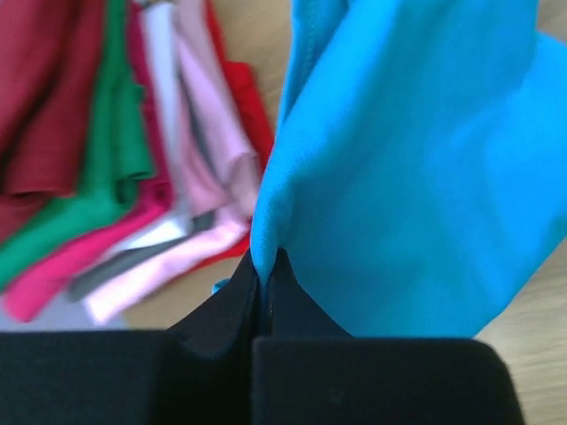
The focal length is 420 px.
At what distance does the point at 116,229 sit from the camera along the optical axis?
27.1cm

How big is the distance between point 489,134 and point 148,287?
30.7cm

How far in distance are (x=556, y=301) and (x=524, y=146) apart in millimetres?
108

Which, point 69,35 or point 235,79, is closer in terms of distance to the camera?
point 69,35

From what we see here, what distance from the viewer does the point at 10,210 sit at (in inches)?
8.17

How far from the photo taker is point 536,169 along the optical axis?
20.7 cm

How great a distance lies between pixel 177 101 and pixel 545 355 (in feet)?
0.962

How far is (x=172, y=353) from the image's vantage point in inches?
1.52

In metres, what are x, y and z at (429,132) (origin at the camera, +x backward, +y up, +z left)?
(-0.188, 0.036, -0.066)

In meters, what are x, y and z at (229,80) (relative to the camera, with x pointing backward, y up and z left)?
(-0.339, 0.108, 0.044)

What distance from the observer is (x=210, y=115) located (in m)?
0.314

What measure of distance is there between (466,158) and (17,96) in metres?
0.232

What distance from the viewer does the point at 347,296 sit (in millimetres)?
170

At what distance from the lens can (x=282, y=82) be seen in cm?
33.2

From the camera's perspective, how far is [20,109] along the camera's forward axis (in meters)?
0.215

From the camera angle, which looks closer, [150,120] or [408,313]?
[408,313]

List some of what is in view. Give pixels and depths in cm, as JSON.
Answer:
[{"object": "teal t-shirt", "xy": [422, 145], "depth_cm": 18.7}]

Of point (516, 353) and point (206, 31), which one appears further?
point (206, 31)
